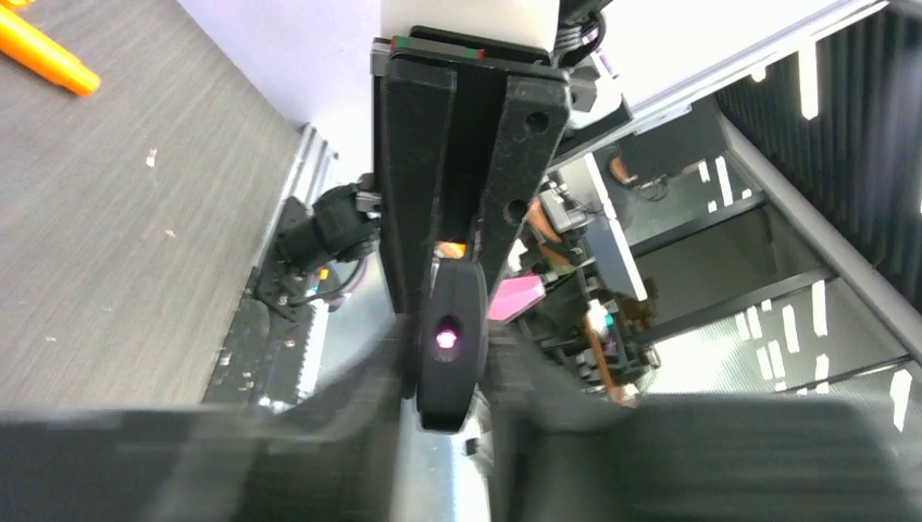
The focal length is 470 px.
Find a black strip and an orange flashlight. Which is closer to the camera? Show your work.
Black strip: pixel (693, 227), depth ~ 438.7 cm
Orange flashlight: pixel (29, 48), depth ~ 40.1 cm
Comparison: 40.1 < 438.7
Answer: orange flashlight
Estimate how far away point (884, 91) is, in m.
2.92
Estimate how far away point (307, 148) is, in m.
0.80
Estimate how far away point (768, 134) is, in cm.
424.4
